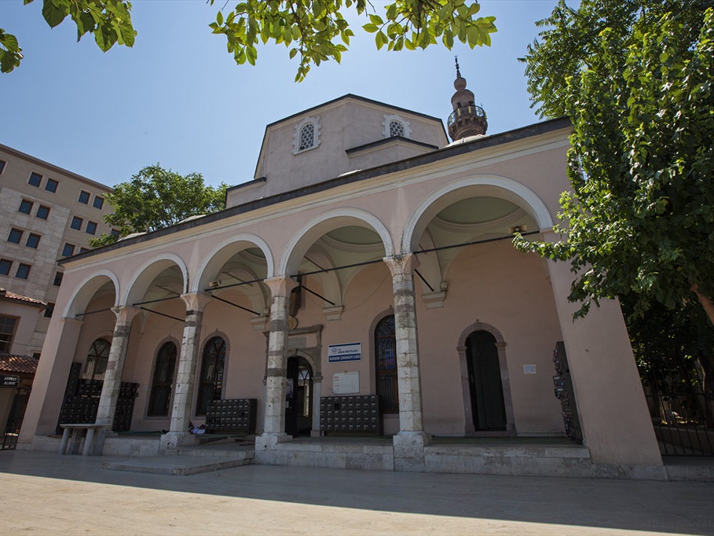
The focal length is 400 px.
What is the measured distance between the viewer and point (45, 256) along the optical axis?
2477cm

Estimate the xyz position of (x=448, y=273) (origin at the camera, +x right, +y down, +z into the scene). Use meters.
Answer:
(2.51, 0.14, 10.96)

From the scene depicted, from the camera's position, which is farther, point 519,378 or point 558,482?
point 519,378

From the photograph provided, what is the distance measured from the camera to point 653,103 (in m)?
4.24

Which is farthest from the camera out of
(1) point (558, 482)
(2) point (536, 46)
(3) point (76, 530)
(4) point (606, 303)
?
(2) point (536, 46)

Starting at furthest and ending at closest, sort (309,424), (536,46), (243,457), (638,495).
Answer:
(309,424) → (536,46) → (243,457) → (638,495)

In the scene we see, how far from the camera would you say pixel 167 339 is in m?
15.3

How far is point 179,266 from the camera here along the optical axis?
436 inches

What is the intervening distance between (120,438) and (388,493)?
8.60 meters

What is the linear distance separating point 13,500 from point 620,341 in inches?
339

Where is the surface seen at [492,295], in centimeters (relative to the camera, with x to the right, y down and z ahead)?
(350, 70, 1032)

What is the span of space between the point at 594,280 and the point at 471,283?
593 centimetres

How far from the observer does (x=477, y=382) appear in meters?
10.1

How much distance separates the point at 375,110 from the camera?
13494mm

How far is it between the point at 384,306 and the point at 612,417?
6.57m

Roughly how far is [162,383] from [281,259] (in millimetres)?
9066

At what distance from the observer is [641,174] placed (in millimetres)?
4130

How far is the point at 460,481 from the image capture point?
5.67 metres

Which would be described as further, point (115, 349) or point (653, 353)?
point (115, 349)

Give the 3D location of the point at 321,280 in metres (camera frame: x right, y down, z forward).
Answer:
(-1.08, 0.40, 12.38)

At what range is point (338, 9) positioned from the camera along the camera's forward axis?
2.99m

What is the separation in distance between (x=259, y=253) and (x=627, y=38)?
10.6m

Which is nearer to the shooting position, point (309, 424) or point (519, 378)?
point (519, 378)
